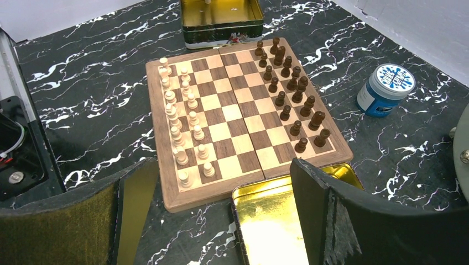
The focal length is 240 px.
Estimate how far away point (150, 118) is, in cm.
42.2
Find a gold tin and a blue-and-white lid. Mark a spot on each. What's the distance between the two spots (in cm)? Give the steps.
Gold tin: at (223, 22), depth ≈ 51.6 cm
Blue-and-white lid: at (396, 79), depth ≈ 38.3 cm
Offset in the image plane ≈ 32.4 cm
Depth offset = 51.6 − 38.3 = 13.3 cm
Total distance = √(offset in the image plane² + depth offset²) = √(32.4² + 13.3²) = 35.0 cm
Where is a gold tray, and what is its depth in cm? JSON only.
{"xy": [264, 206], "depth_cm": 34.2}
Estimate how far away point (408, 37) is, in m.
0.529
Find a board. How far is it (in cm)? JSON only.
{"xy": [248, 141], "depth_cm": 37.2}
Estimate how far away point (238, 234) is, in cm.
30.2
